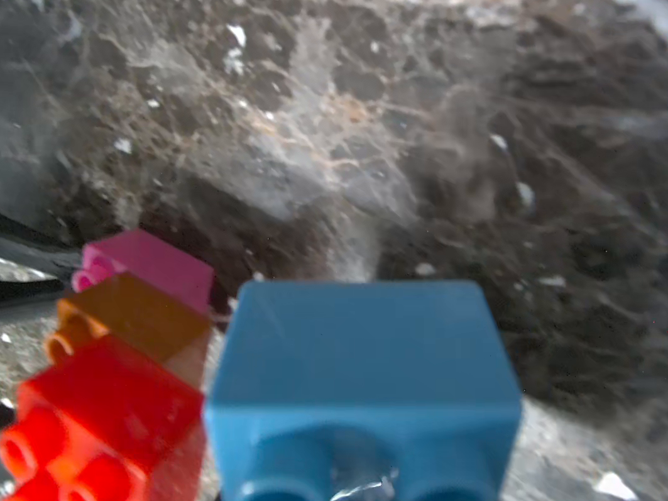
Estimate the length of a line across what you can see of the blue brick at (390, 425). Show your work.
Actual size ~ 4.2 cm
Edge pixels: (206, 425), (518, 425)
Size in pixels = 518 - 206 = 312 px
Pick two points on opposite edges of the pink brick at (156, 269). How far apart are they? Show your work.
Actual size ~ 3.8 cm
Edge pixels: (82, 256), (212, 279)
Size in pixels = sqrt((212 - 82)**2 + (279 - 256)**2) = 132 px
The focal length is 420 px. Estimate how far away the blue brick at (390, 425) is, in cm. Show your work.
Depth = focal length * actual size / size in pixels = 420 * 4.2 / 312 = 5.7 cm
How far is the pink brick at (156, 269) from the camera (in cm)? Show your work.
Depth = focal length * actual size / size in pixels = 420 * 3.8 / 132 = 12.1 cm
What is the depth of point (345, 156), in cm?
10.9
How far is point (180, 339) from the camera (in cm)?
10.3
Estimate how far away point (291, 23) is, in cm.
10.7
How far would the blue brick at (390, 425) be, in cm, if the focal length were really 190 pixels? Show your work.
Depth = focal length * actual size / size in pixels = 190 * 4.2 / 312 = 2.6 cm
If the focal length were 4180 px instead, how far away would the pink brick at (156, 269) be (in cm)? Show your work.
Depth = focal length * actual size / size in pixels = 4180 * 3.8 / 132 = 120.3 cm
